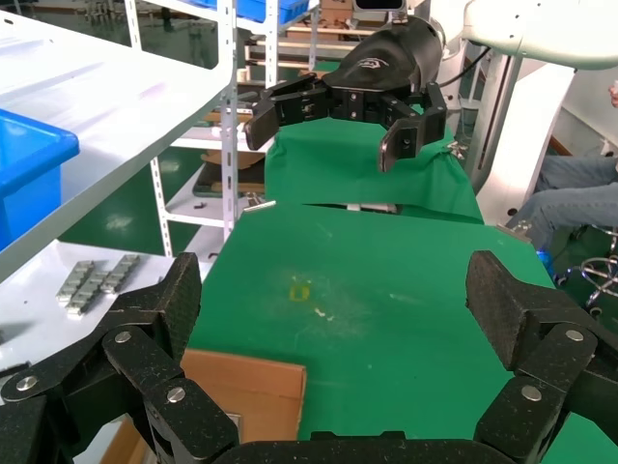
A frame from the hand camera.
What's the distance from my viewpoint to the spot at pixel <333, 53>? 2.59m
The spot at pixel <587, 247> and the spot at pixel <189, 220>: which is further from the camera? the spot at pixel <587, 247>
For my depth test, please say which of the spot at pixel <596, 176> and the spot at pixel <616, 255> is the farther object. the spot at pixel <616, 255>
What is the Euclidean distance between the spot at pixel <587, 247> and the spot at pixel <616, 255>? 0.18m
